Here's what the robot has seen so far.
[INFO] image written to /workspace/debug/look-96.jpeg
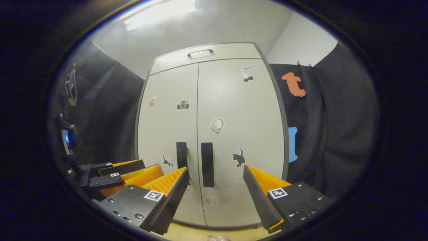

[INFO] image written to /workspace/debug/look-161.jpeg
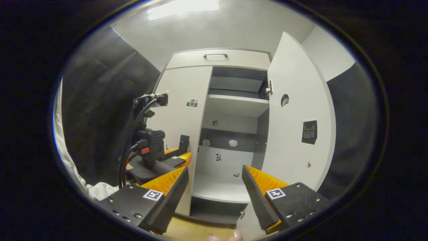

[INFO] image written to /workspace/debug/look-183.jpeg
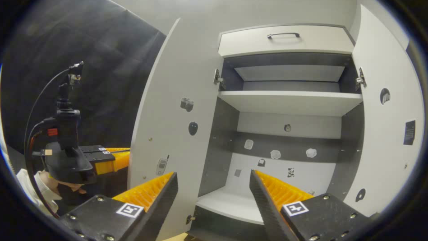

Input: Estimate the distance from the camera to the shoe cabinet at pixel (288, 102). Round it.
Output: ~44cm
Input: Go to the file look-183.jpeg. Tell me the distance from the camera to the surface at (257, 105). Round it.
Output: ~55cm
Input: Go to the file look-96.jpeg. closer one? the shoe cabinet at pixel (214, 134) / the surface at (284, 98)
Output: The shoe cabinet at pixel (214, 134)
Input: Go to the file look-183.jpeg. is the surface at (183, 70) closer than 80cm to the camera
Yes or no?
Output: Yes
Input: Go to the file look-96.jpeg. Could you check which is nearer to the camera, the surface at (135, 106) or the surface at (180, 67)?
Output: The surface at (180, 67)
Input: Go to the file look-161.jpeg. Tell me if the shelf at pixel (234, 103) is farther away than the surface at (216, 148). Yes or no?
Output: No
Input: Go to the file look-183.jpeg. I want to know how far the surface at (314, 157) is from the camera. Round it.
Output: ~53cm
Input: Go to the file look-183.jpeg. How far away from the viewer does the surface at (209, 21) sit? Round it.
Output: ~64cm
